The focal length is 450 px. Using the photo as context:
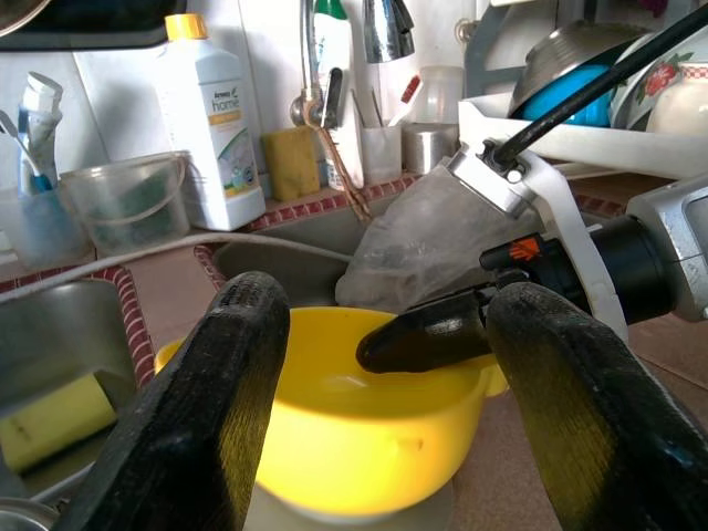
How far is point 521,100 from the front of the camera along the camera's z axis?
0.617 meters

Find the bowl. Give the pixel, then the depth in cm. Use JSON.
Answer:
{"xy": [354, 426], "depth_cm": 13.7}

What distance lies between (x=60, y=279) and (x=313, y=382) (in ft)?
1.153

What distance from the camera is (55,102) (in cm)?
41.3

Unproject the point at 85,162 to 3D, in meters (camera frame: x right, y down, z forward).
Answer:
(-0.310, -0.116, 0.506)

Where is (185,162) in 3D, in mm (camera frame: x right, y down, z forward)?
(-190, -112, 492)

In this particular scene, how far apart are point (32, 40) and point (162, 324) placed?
1.062ft

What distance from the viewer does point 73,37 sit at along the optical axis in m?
0.445

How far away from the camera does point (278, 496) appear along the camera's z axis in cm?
15.6

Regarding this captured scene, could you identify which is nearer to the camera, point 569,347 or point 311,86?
point 569,347

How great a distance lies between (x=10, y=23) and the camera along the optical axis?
0.399 m

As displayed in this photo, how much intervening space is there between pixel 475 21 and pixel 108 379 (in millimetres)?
699

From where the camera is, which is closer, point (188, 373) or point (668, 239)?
point (188, 373)

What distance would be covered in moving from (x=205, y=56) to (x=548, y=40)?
455 millimetres

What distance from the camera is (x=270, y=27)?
55.8cm

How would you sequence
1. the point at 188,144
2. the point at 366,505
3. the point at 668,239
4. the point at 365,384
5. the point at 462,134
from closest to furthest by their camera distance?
the point at 366,505 → the point at 668,239 → the point at 365,384 → the point at 188,144 → the point at 462,134

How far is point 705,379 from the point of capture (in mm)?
233

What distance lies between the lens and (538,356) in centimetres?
8.0
